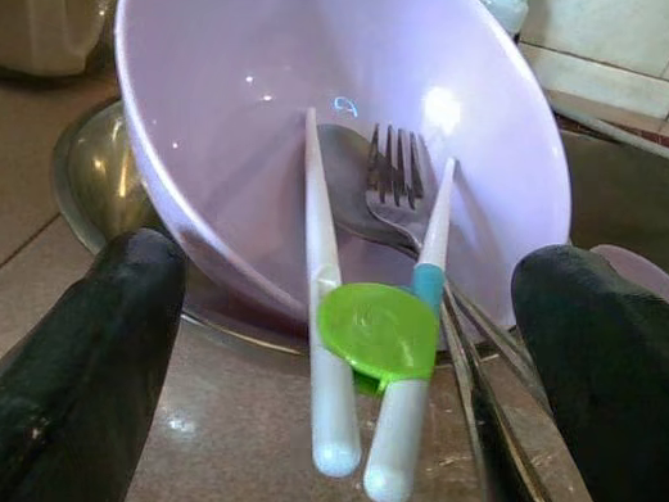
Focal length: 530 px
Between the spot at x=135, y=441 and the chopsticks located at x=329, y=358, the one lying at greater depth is the chopsticks located at x=329, y=358.
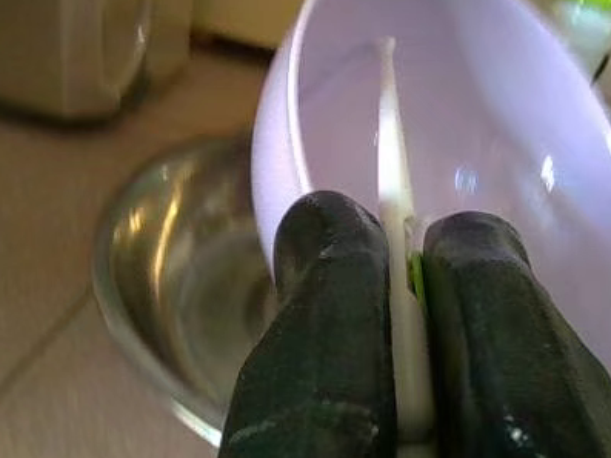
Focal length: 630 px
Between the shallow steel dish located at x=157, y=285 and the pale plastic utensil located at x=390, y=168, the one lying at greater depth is the shallow steel dish.
